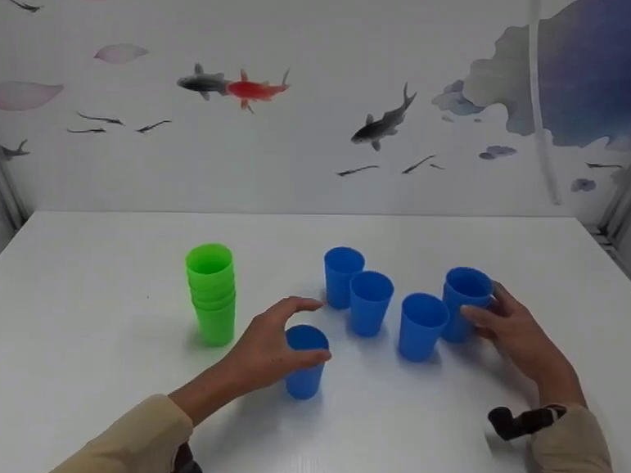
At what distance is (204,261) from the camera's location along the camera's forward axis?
0.55 m

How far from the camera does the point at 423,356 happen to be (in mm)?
627

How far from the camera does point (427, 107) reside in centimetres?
76.8

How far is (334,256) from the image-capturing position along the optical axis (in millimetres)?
663

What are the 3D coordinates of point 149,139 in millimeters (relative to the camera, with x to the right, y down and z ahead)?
(-309, -181, 779)

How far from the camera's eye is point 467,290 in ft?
1.99

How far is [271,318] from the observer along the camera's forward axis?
501 millimetres

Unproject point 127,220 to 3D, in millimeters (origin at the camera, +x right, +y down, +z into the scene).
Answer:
(-382, -32, 854)

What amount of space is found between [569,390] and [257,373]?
1.179 feet

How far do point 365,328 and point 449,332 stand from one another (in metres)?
0.12

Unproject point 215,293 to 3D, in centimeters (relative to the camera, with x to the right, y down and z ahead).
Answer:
(-13.2, 7.3, 56.6)

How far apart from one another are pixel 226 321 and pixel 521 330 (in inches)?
15.11

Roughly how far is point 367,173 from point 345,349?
35.3 centimetres

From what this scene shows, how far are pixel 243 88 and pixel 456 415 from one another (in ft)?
1.93

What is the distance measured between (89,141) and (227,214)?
29.6 cm

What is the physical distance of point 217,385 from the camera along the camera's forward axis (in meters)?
0.43

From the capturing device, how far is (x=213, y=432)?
0.53 metres

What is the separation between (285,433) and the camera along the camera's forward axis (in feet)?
1.76
